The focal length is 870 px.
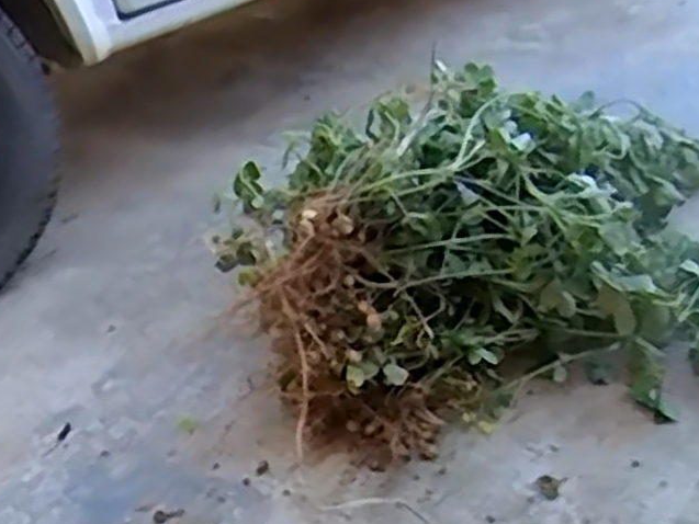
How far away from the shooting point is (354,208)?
2.434 ft

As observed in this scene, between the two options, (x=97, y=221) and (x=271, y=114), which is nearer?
(x=97, y=221)

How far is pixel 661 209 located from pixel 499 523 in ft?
1.501

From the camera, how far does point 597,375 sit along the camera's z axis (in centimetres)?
83.8

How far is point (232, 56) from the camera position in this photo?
68.84 inches

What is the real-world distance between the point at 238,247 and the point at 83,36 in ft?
1.182

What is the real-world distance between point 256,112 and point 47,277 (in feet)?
1.856

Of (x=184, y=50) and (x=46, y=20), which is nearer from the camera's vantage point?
(x=46, y=20)

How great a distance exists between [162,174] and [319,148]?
63.2 centimetres

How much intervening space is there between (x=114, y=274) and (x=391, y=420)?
1.697 feet

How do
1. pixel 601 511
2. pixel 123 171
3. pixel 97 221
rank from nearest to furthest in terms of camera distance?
1. pixel 601 511
2. pixel 97 221
3. pixel 123 171

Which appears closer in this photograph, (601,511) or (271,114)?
(601,511)

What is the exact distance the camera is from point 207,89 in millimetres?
1698

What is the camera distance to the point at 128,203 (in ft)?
4.459

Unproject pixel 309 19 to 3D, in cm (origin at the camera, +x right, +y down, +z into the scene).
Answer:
(-8.1, -52.0, 192.6)

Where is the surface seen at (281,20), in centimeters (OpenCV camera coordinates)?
(-14.2, -51.5, 192.5)

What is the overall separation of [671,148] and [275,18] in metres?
1.061

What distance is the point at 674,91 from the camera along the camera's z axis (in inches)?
52.49

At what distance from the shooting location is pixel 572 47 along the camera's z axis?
147.3 cm

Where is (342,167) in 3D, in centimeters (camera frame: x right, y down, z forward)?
(-0.5, -9.1, 85.7)

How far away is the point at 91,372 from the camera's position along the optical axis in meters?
0.992

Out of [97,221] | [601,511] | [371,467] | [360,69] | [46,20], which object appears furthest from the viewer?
[360,69]

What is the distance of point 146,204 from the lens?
1.347m
